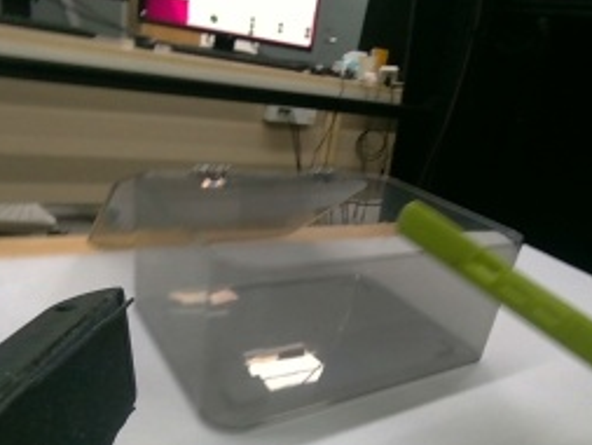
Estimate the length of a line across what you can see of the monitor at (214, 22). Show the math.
Physical size ≈ 57.5 cm
Opposite edges: (146, 22), (314, 22)
Size in pixels = 314 - 146 = 168 px
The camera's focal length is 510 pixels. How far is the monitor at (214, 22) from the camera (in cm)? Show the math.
Distance = focal length × physical size / size in pixels = 510 × 57.5 / 168 = 174.6 cm
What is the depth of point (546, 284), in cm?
56.1
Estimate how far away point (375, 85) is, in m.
1.714
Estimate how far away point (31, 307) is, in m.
0.347
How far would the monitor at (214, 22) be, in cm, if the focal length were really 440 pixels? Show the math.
Distance = focal length × physical size / size in pixels = 440 × 57.5 / 168 = 150.6 cm
